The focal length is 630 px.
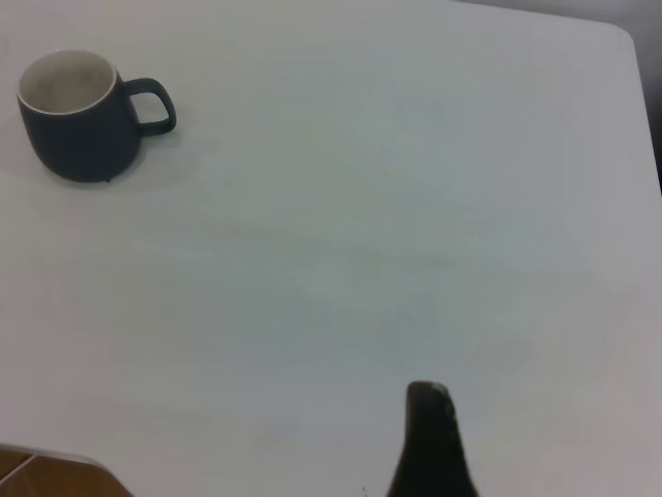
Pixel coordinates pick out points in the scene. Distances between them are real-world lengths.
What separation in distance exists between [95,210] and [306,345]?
22.2 centimetres

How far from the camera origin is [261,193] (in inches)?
22.30

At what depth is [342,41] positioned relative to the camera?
0.672 m

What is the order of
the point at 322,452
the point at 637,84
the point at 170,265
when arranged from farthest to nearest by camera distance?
the point at 637,84, the point at 170,265, the point at 322,452

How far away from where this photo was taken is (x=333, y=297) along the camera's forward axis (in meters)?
0.514

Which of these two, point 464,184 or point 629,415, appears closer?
point 629,415

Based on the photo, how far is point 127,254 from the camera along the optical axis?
0.528 metres

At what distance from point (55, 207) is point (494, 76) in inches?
17.54

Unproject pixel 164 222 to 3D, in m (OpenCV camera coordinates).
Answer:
(-0.139, -0.028, 0.546)

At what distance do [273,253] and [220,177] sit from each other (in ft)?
0.310

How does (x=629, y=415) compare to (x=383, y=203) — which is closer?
(x=629, y=415)

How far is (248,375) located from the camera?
477 millimetres

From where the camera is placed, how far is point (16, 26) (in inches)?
26.13

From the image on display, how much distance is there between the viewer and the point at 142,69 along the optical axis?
2.096ft

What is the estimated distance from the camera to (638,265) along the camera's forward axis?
1.775ft

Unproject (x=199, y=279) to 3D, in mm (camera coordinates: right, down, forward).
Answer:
(-104, 21, 518)

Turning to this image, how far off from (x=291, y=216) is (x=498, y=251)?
0.182m

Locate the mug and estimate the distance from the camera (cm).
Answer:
[84, 115], 49.9 cm
